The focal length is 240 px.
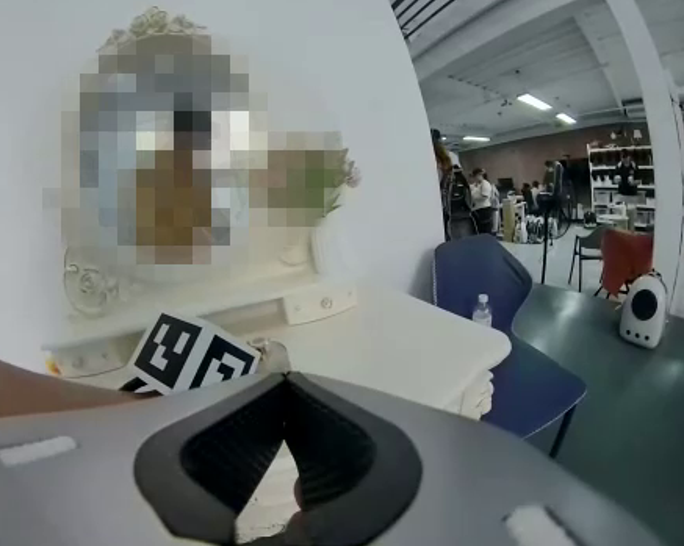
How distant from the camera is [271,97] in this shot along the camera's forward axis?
48.1 centimetres

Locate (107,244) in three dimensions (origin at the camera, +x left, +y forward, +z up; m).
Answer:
(0.516, 0.361, 0.058)

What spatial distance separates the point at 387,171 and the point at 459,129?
194.09 inches

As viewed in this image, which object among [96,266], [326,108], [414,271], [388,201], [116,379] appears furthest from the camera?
[414,271]

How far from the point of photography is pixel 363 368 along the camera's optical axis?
354 mm

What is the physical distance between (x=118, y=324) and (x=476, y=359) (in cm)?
65.0

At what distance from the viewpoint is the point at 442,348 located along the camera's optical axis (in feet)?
1.231

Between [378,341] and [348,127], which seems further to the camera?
[348,127]

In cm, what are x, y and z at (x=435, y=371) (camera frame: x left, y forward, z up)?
(-13.7, 32.8, -13.9)

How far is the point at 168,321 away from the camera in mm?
161

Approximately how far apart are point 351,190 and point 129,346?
682 millimetres

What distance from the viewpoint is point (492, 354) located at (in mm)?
340

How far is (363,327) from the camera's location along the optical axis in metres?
0.465

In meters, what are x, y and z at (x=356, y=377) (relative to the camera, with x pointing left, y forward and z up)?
(-0.024, 0.335, -0.151)

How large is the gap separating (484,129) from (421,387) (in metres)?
5.951

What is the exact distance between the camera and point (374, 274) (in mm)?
755

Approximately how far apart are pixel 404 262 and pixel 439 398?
577 mm

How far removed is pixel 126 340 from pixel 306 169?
0.519m

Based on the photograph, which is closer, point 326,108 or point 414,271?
point 326,108

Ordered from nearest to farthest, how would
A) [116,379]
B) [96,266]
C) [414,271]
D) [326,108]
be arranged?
[116,379] < [96,266] < [326,108] < [414,271]

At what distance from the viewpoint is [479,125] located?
4217 millimetres

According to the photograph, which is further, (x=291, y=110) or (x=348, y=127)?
(x=348, y=127)

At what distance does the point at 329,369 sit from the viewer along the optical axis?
35.6 centimetres
